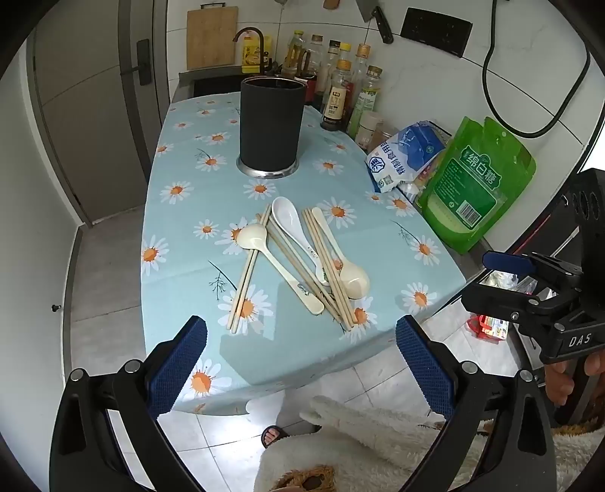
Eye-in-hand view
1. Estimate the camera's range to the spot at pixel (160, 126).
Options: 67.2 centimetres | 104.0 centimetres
104.0 centimetres
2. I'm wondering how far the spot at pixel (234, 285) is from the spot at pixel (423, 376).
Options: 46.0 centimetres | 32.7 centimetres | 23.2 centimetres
23.2 centimetres
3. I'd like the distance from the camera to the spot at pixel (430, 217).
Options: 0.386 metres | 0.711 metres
0.386 metres
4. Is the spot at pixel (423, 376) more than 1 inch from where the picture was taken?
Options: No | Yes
Yes
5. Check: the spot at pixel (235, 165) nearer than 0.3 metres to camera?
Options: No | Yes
No
